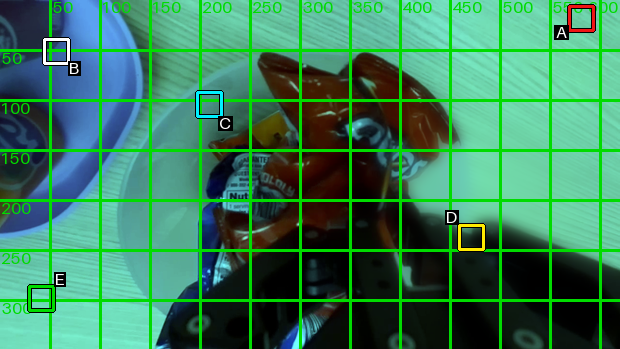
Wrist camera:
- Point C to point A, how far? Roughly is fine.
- 0.28 meters
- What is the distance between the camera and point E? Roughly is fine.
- 0.29 meters
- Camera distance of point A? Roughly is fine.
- 0.27 meters
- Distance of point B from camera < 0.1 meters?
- no
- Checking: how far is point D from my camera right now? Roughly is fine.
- 0.13 meters
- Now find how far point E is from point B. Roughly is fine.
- 0.20 meters
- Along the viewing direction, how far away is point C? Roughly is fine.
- 0.19 meters
